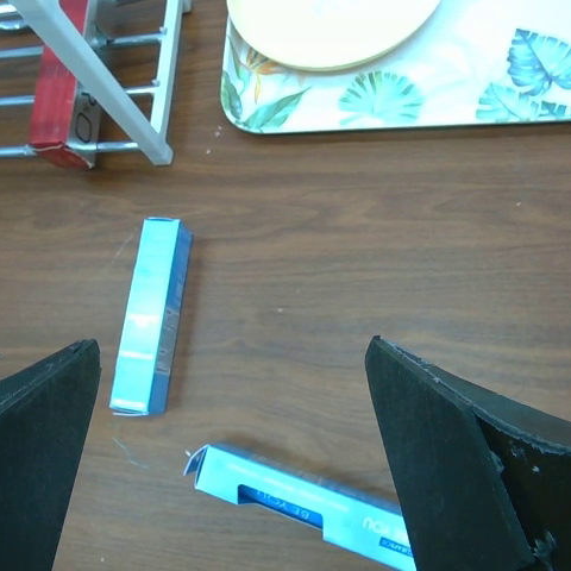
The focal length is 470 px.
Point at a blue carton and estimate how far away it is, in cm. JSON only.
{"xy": [359, 522], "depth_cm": 30.8}
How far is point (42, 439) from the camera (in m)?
0.107
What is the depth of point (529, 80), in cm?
37.9
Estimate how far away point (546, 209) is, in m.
0.360
